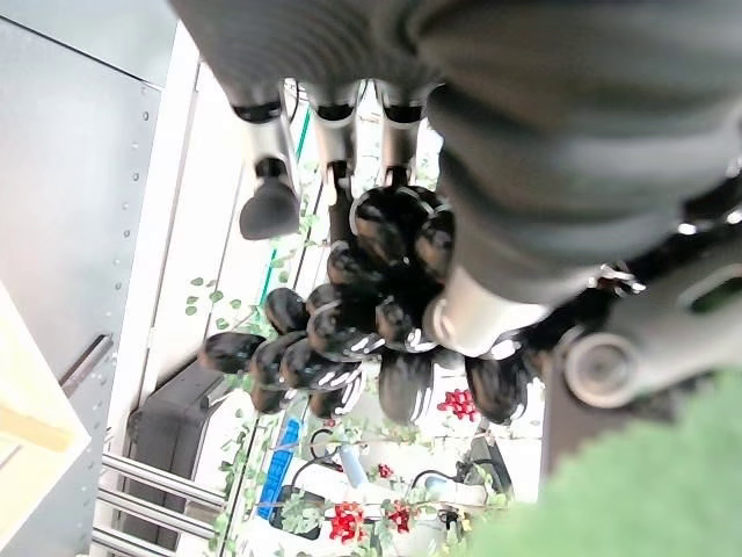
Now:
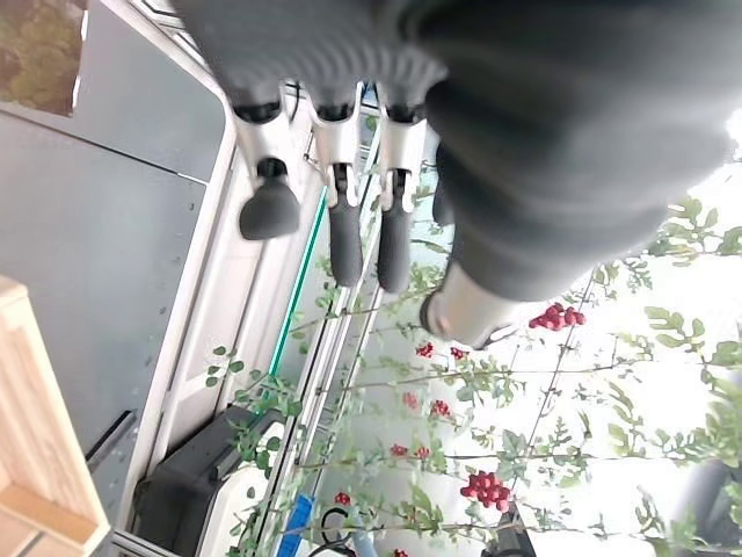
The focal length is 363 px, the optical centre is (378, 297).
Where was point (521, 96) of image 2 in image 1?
on the gripper
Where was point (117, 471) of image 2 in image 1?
[100, 394]
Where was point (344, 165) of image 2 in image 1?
on the gripper
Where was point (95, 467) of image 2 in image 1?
[74, 388]
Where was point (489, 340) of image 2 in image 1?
on the gripper
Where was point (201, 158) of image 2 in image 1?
[154, 60]
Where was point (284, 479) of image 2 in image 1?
hidden
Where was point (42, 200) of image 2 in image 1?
out of view
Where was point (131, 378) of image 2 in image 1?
[102, 303]
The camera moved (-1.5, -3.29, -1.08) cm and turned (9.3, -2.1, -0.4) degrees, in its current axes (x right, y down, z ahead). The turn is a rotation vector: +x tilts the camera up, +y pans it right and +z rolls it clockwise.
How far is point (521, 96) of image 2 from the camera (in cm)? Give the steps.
Match in image 1: it moves with the camera, so can't triangulate
Estimated depth ≈ 5.0 cm
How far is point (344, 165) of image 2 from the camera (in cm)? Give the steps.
Match in image 1: it moves with the camera, so can't triangulate
Estimated depth ≈ 15.5 cm
